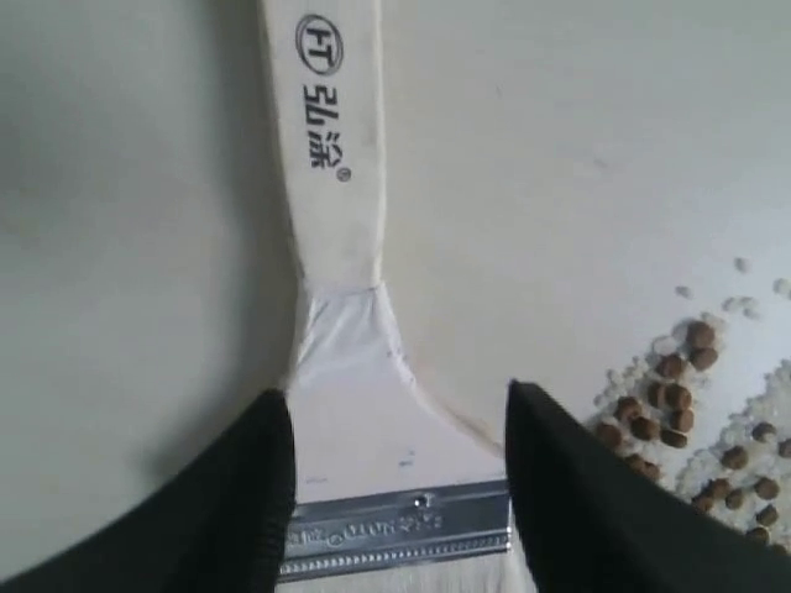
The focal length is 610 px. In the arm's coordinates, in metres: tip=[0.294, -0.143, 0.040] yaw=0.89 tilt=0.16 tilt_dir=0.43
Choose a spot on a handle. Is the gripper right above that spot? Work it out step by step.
Handle: pixel (325, 43)
Spot straight below the gripper: (377, 331)
Error right in the picture ≈ -0.010 m
Error up in the picture ≈ 0.068 m
Picture right, in the arm's axes = (cos(yaw), sin(yaw)) = (cos(0.89), sin(0.89)) = (0.629, 0.777)
Picture up, in the arm's axes = (-sin(yaw), cos(yaw)) = (-0.777, 0.629)
Move = error right * picture right + error up * picture up = -0.010 * (0.629, 0.777) + 0.068 * (-0.777, 0.629) = (-0.059, 0.035) m
New position = tip + move = (0.294, -0.143) + (-0.059, 0.035) = (0.235, -0.108) m
Distance to move = sqrt((-0.059)^2 + 0.035^2) = 0.069 m
Lined up (within 0.02 m)? 0.069 >= 0.02, so no
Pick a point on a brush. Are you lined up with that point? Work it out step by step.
Brush: pixel (399, 491)
Spot straight below the gripper: (377, 331)
Error right in the picture ≈ 0.006 m
Error up in the picture ≈ -0.050 m
Picture right, in the arm's axes = (cos(yaw), sin(yaw)) = (cos(0.89), sin(0.89)) = (0.629, 0.777)
Picture up, in the arm's axes = (-sin(yaw), cos(yaw)) = (-0.777, 0.629)
Move = error right * picture right + error up * picture up = 0.006 * (0.629, 0.777) + (-0.050) * (-0.777, 0.629) = (0.043, -0.027) m
New position = tip + move = (0.294, -0.143) + (0.043, -0.027) = (0.337, -0.170) m
Distance to move = sqrt(0.043^2 + (-0.027)^2) = 0.051 m
Lined up (within 0.02 m)? 0.051 >= 0.02, so no
